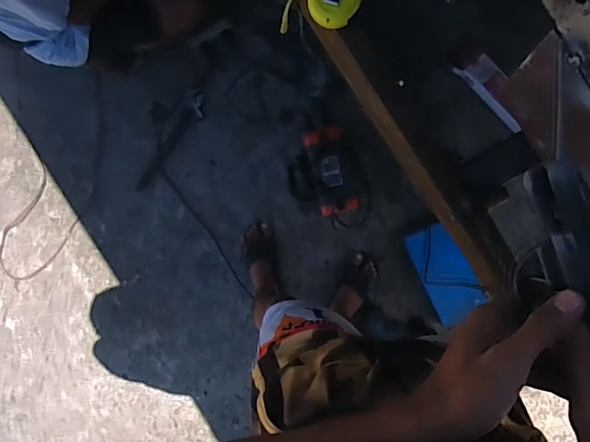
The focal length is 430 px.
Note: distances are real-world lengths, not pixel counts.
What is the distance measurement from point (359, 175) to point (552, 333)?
1.037 meters

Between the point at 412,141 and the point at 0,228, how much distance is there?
138.0 centimetres

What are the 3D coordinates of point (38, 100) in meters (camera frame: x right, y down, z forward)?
(-0.798, -0.377, 1.340)

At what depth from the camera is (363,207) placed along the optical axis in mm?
1300

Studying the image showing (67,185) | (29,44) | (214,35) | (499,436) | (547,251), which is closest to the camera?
(547,251)

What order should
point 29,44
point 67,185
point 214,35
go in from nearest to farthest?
point 29,44
point 214,35
point 67,185

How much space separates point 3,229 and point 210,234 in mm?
722

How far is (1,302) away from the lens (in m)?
1.504

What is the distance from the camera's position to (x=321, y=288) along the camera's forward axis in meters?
1.333

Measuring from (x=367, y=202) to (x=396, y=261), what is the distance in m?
0.216

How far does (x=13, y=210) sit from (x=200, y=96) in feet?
2.497

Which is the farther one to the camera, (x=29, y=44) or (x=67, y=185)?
(x=67, y=185)

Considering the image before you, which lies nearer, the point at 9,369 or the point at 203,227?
the point at 203,227

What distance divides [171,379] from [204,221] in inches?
21.04

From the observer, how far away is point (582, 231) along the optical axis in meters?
0.249

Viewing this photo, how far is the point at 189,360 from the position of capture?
4.622 ft

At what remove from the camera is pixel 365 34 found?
1282 millimetres

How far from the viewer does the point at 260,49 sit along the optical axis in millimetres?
1327

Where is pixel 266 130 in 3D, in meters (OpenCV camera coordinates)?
(-0.087, -0.279, 1.329)

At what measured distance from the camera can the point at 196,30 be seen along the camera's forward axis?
1.204 meters

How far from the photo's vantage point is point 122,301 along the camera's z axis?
4.656 ft

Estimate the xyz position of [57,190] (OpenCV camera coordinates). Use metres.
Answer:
(-0.786, -0.103, 1.422)

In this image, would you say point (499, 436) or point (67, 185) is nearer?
point (499, 436)
